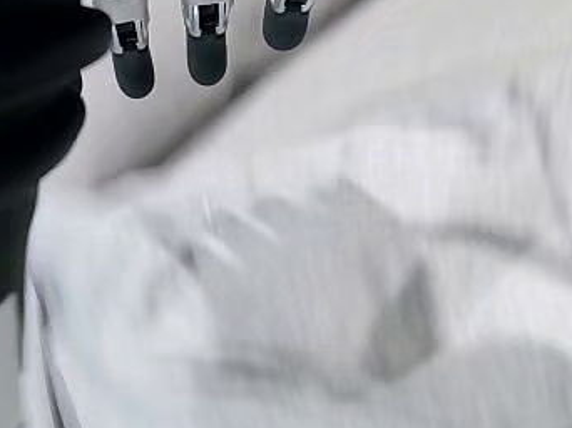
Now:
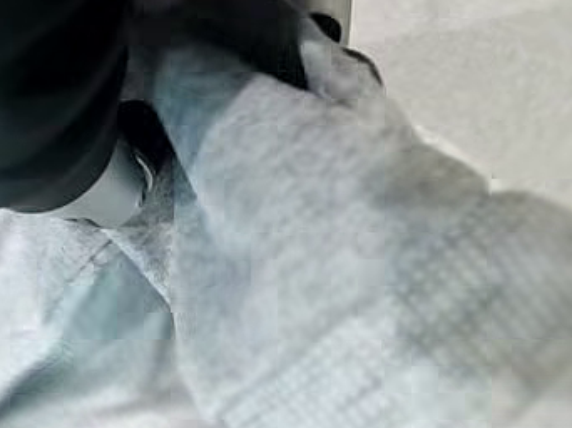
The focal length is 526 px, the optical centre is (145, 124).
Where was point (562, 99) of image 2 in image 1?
out of view
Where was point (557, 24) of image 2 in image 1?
out of view
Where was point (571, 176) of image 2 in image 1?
out of view
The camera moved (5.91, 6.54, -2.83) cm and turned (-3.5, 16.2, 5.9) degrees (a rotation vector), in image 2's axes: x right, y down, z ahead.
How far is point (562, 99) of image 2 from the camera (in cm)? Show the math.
In image 1: out of view, so can't triangulate
Depth ≈ 19.8 cm
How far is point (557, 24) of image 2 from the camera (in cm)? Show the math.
In image 1: out of view, so can't triangulate
Depth ≈ 20.2 cm
